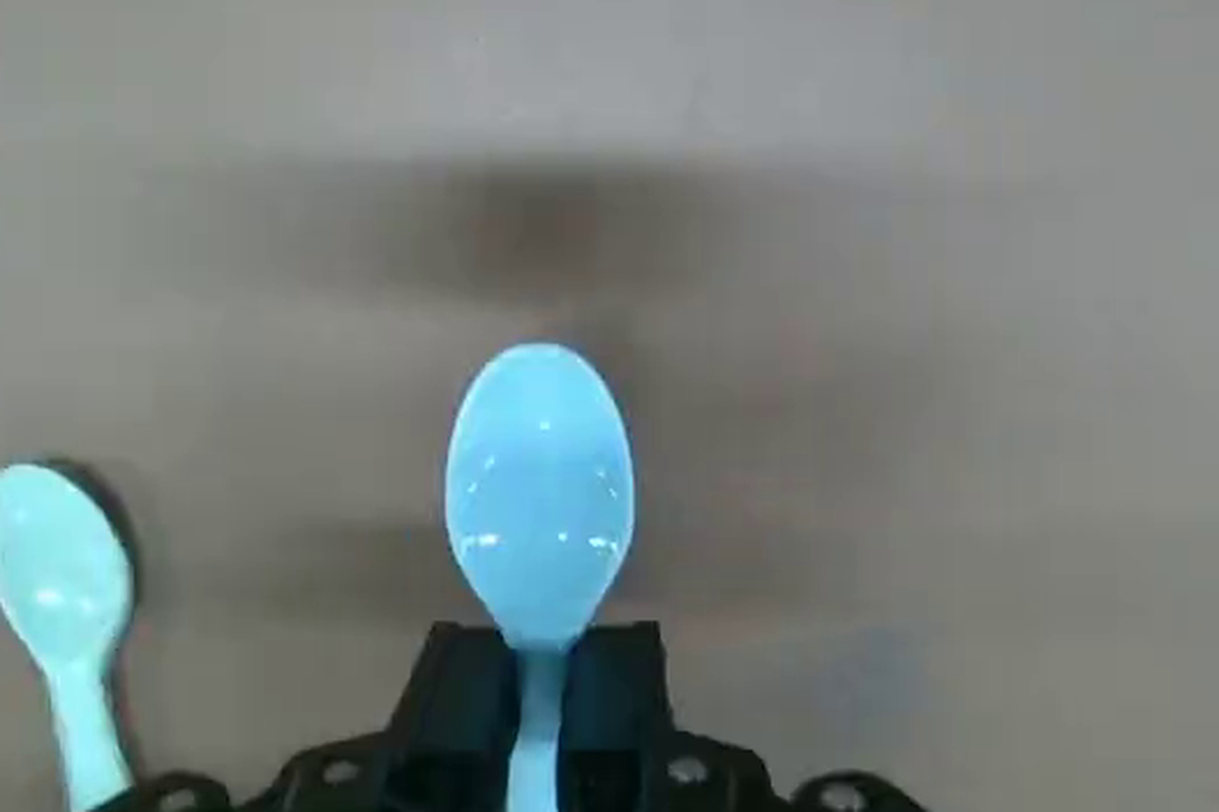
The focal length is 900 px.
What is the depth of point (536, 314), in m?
0.216
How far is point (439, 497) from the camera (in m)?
0.225
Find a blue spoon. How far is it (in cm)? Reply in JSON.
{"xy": [58, 564], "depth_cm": 22.1}
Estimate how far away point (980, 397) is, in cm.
22.4
